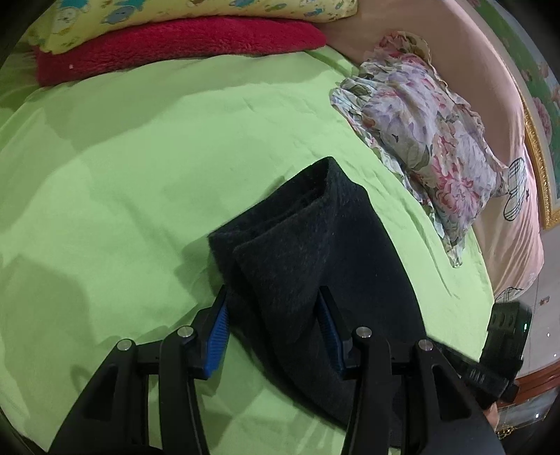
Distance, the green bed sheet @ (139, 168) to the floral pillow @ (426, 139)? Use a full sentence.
The segment joining the green bed sheet @ (139, 168) and the floral pillow @ (426, 139) has a length of 44.0 centimetres.
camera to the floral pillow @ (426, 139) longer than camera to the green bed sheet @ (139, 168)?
Yep
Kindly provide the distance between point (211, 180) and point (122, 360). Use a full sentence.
Going straight from point (211, 180) to point (122, 360) covers 13.0 centimetres.
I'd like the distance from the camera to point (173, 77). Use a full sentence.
The range from the camera to point (173, 77) is 16.0 centimetres.
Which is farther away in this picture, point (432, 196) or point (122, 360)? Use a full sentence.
Of point (432, 196) and point (122, 360), the camera is farther from point (432, 196).
